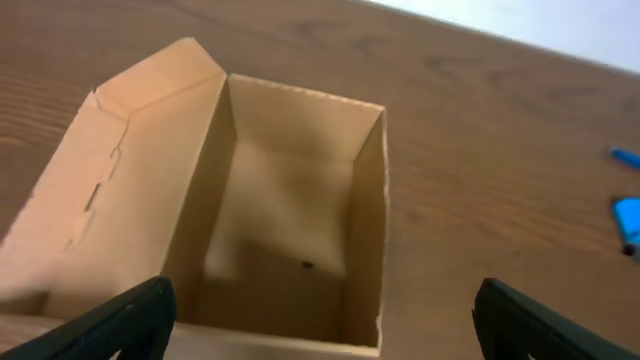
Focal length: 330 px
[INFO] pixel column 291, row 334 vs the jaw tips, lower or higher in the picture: Lower
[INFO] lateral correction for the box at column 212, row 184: Left
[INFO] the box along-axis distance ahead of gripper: 7 inches
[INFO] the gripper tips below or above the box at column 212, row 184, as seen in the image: Below
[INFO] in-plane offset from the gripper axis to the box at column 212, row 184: Left by 4 inches, down by 2 inches
